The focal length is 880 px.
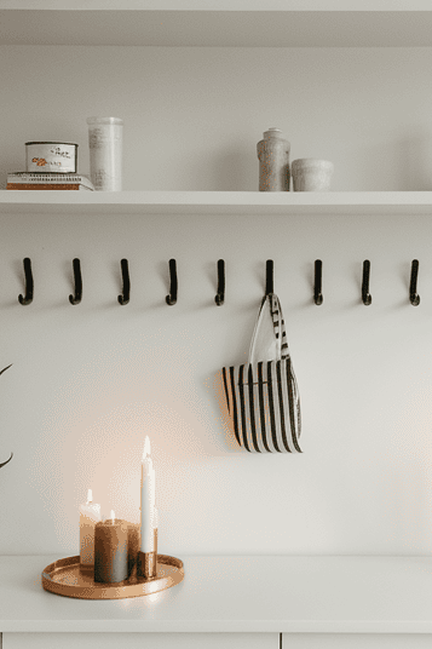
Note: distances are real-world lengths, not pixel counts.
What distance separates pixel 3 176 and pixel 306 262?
0.72 m

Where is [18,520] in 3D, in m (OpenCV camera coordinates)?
(-0.45, 0.45, 2.04)

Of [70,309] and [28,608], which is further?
[70,309]

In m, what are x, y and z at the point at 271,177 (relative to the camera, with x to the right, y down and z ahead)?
(0.12, -0.31, 1.90)

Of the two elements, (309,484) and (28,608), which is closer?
(28,608)

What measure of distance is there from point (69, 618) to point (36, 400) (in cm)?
63

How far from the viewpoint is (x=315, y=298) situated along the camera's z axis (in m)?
2.01

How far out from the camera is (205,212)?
6.64 feet

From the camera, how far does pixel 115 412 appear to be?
6.71ft

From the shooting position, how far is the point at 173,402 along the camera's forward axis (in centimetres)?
204

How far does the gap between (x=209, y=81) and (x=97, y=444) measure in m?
0.87

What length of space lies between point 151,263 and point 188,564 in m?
0.69

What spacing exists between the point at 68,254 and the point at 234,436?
57cm

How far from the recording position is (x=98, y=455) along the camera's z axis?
6.70ft

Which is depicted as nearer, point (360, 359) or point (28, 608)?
point (28, 608)

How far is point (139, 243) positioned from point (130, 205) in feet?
0.85

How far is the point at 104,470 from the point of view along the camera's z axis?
6.69 ft

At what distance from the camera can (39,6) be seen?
1820 millimetres

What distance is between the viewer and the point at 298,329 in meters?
2.03

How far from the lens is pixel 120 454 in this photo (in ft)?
6.68

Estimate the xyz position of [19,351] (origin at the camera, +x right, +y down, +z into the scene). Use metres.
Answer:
(-0.45, 0.07, 2.07)
